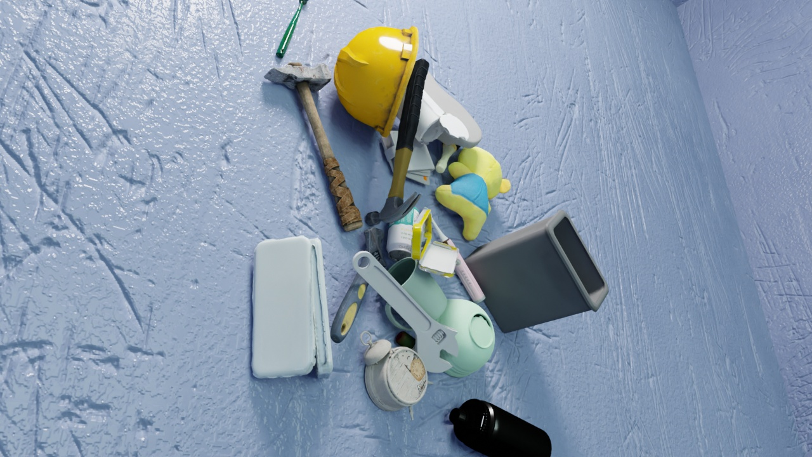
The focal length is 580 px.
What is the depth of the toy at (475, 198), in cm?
126.7
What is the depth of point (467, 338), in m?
1.05
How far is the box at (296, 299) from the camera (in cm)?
86.1
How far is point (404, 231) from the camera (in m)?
1.05
